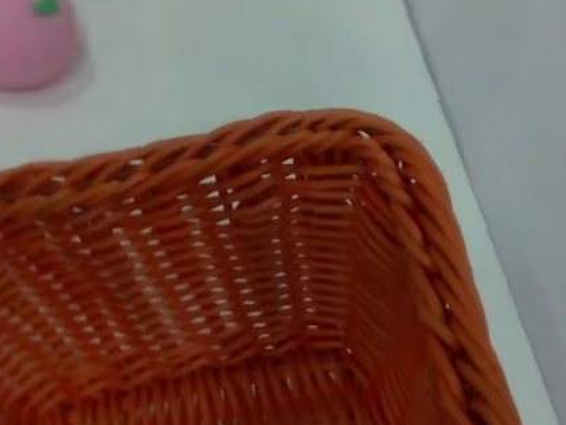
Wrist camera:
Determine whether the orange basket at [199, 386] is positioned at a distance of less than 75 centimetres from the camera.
Yes

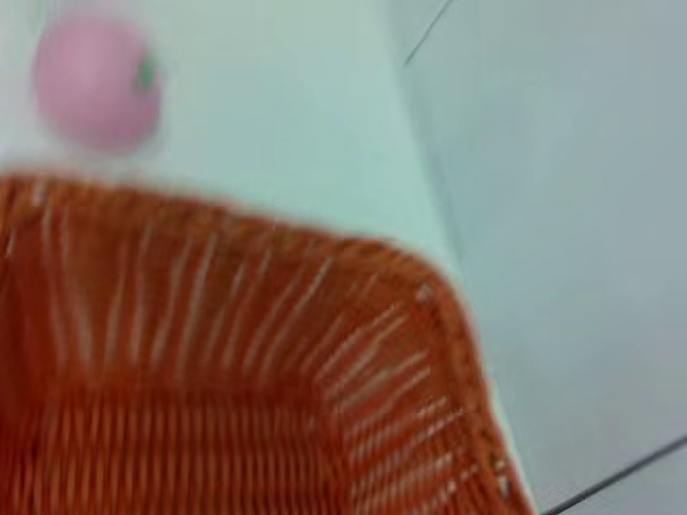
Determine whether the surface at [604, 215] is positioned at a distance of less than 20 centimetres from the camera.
No

